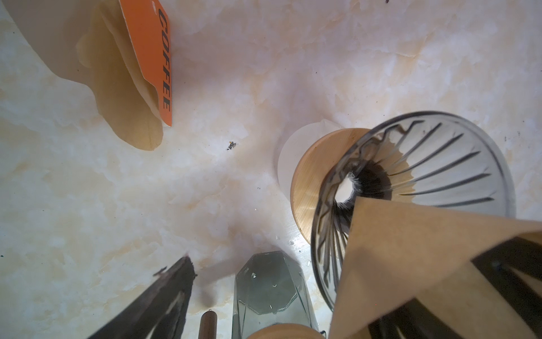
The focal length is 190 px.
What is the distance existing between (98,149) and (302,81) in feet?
0.803

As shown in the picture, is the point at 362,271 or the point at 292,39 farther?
the point at 292,39

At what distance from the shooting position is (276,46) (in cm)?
22.1

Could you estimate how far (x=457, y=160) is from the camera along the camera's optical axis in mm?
104

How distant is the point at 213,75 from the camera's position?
217 mm

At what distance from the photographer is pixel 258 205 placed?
0.241 metres

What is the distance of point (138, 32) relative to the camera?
0.133m

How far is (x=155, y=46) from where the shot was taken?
16.5cm

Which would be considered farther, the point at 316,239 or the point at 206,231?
the point at 206,231

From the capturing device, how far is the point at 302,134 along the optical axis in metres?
0.236

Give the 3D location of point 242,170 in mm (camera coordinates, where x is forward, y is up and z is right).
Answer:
(233, -11, -39)

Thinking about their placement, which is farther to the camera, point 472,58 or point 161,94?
point 472,58

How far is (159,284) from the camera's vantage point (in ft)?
0.238

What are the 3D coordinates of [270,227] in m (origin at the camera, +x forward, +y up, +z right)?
(0.246, -0.080, -0.005)

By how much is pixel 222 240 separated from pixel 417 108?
0.989 feet

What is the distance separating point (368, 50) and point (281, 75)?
11.3 centimetres

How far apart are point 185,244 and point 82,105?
7.24 inches
